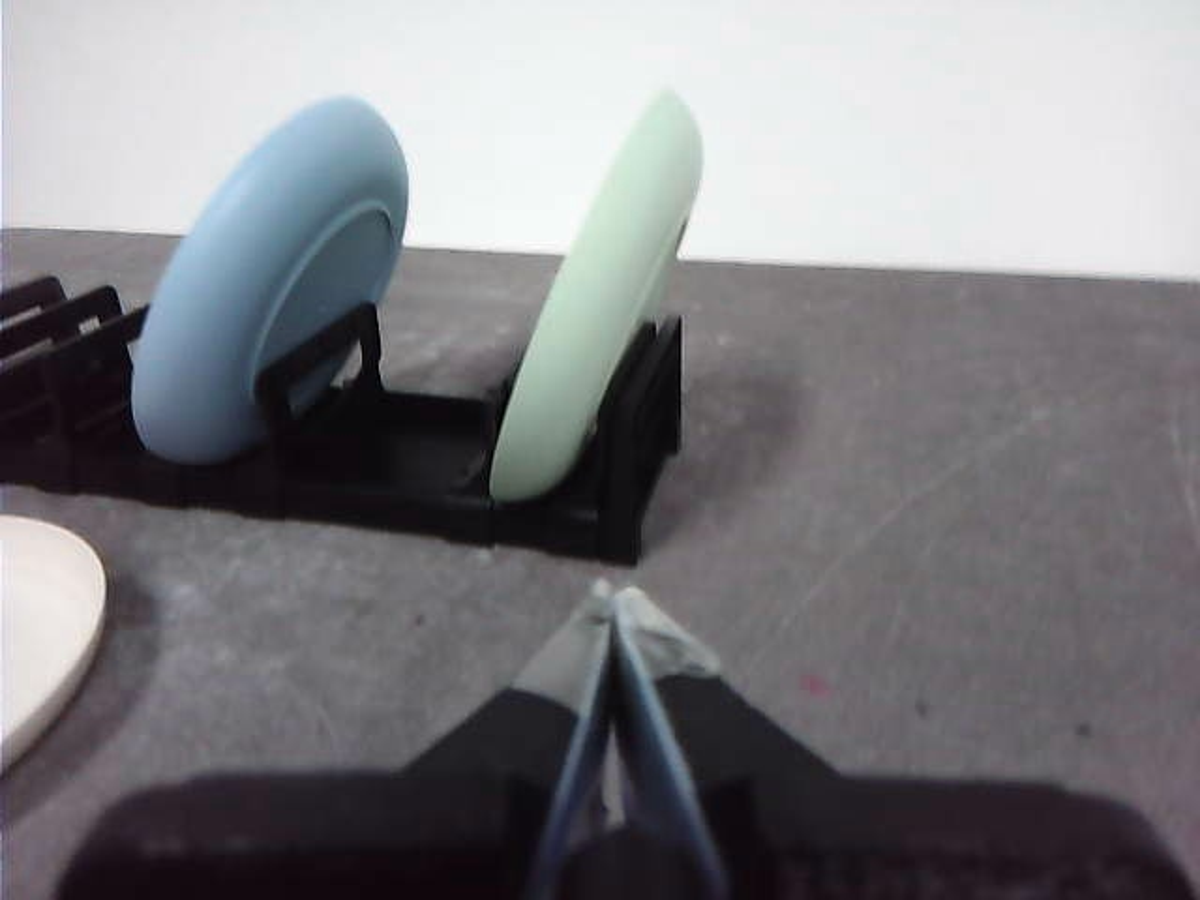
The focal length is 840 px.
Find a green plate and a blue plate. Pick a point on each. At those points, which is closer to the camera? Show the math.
Green plate: pixel (602, 282), depth ≈ 29.7 cm
Blue plate: pixel (263, 282), depth ≈ 34.8 cm
Comparison: 29.7 < 34.8
Closer to the camera: green plate
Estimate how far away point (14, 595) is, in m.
0.353
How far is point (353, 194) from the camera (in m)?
0.380
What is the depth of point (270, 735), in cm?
30.1
